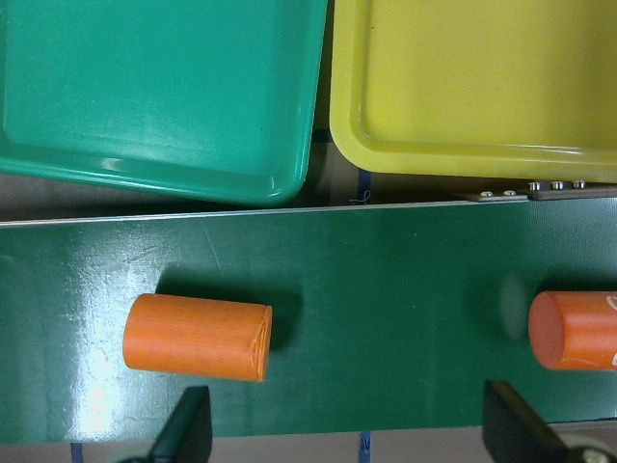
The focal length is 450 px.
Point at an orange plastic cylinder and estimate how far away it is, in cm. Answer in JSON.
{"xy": [174, 333], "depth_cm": 25.7}
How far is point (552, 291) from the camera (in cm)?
27.5
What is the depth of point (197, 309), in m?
0.267
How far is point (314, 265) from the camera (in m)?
0.282
